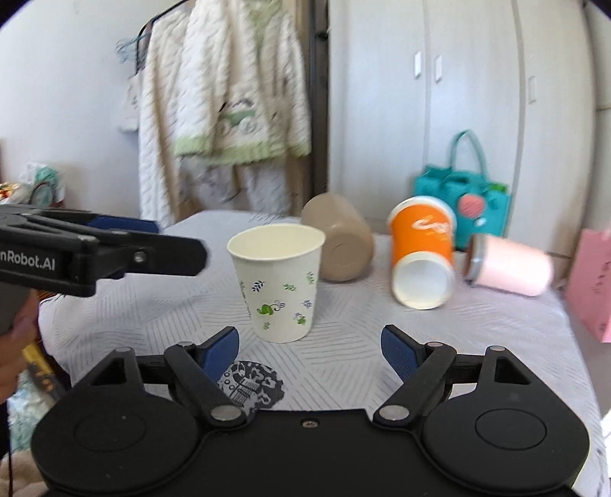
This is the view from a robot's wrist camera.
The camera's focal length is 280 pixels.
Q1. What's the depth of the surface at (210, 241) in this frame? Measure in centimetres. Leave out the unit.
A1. 40.3

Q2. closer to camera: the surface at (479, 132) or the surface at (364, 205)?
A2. surface at (479, 132)

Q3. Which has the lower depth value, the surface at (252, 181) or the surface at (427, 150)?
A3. surface at (427, 150)

